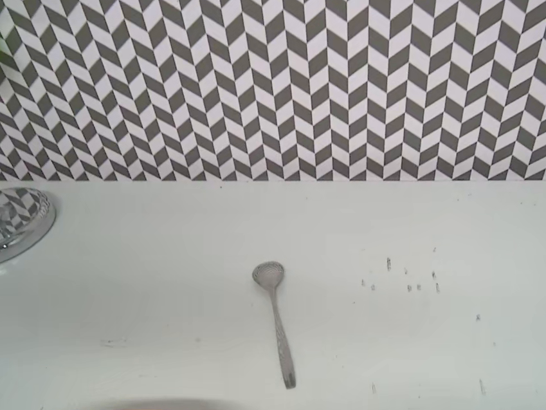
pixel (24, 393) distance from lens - 40.9 cm.
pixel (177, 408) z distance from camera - 38.0 cm.
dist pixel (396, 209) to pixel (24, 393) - 46.6 cm.
